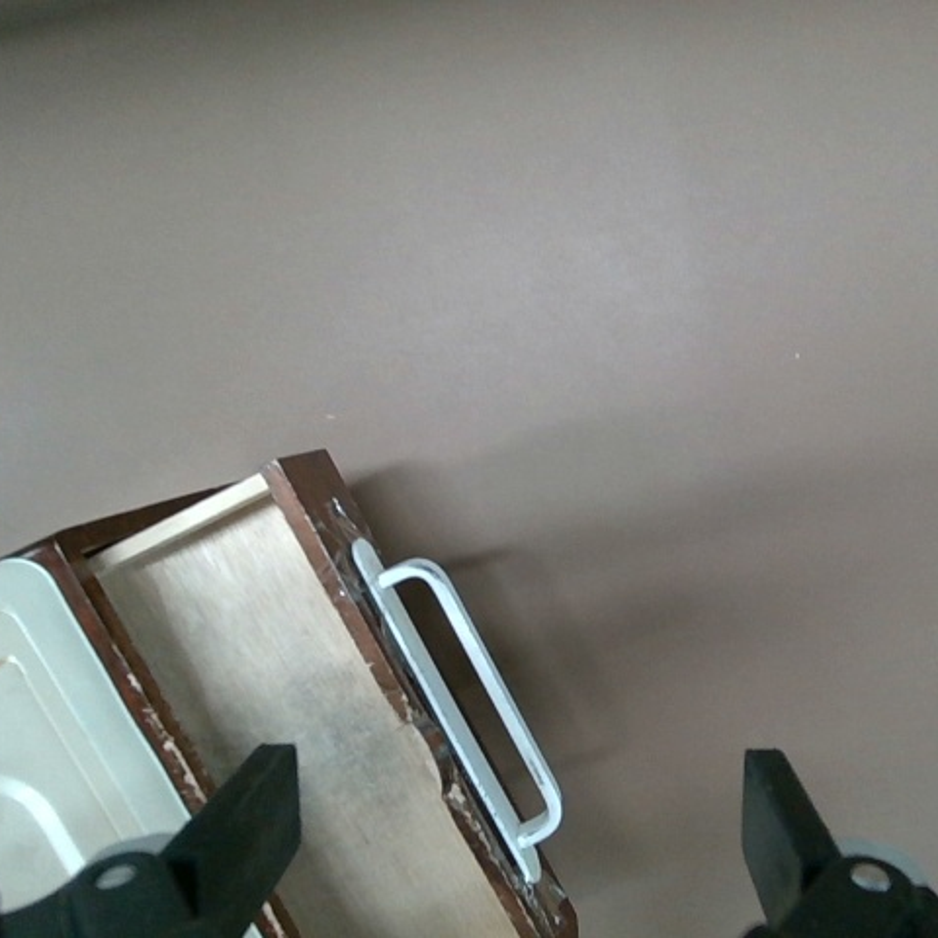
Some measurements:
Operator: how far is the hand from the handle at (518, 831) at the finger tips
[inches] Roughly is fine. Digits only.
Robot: 10
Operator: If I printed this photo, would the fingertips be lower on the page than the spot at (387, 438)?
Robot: yes
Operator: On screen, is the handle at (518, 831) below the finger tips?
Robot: yes
